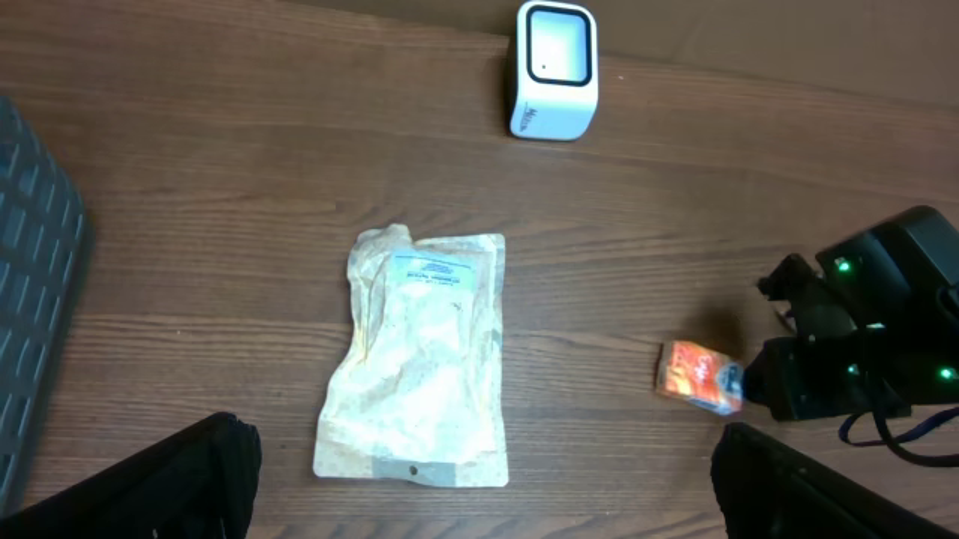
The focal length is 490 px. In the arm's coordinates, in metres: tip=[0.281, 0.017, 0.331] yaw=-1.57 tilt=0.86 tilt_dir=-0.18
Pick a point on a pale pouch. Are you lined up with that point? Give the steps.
Pale pouch: pixel (411, 416)
Where the gripper would land if lowered vertically: (394, 462)
Gap right in the image ≈ 0.010 m
Gap up in the image ≈ 0.035 m
Image right, in the arm's axes = (cos(yaw), sin(yaw)) = (cos(-1.57), sin(-1.57)) = (0.001, -1.000)
Image up, in the arm's axes = (-sin(yaw), cos(yaw)) = (1.000, 0.001)
Move = gap right × image right + gap up × image up = 0.010 × (0.001, -1.000) + 0.035 × (1.000, 0.001) = (0.035, -0.010) m
Target = tip + move = (0.281, 0.017) + (0.035, -0.010) = (0.316, 0.007) m
Length of the move = √(0.035² + (-0.010)²) = 0.036 m
Lined up (within 0.02 m)? 0.036 ≥ 0.02, so no
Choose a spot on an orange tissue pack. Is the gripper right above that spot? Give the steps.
Orange tissue pack: pixel (700, 376)
Where the gripper would land if lowered vertically: (394, 462)
Gap right in the image ≈ 0.286 m
Gap up in the image ≈ 0.081 m
Image right, in the arm's axes = (cos(yaw), sin(yaw)) = (cos(-1.57), sin(-1.57)) = (0.001, -1.000)
Image up, in the arm's axes = (-sin(yaw), cos(yaw)) = (1.000, 0.001)
Move = gap right × image right + gap up × image up = 0.286 × (0.001, -1.000) + 0.081 × (1.000, 0.001) = (0.081, -0.286) m
Target = tip + move = (0.281, 0.017) + (0.081, -0.286) = (0.362, -0.269) m
Length of the move = √(0.081² + (-0.286)²) = 0.297 m
Lined up (within 0.02 m)? 0.297 ≥ 0.02, so no
